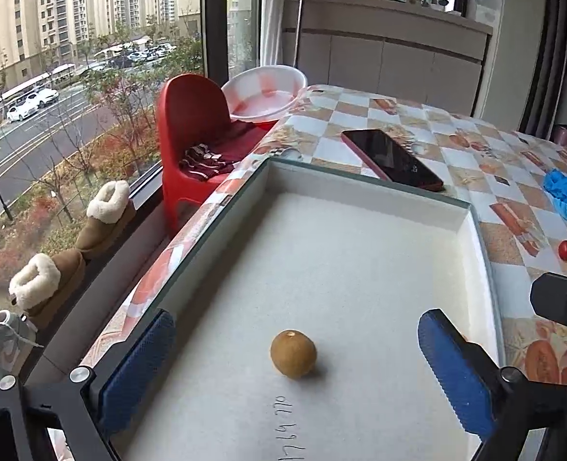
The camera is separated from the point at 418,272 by 22.5 cm.
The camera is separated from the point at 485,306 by 17.1 cm.
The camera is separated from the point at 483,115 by 126.9 cm.
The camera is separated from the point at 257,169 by 27.4 cm.
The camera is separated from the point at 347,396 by 15.1 cm.
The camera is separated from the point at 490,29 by 102.2 cm.
